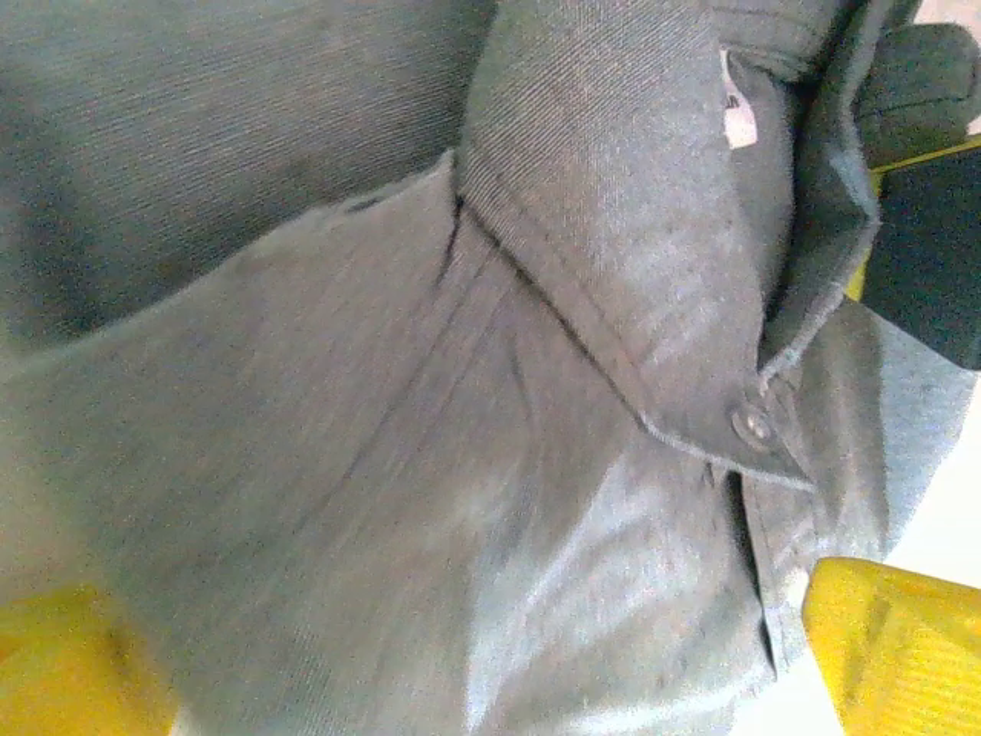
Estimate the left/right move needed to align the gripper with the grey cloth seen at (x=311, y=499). Estimate: 3 centimeters left.
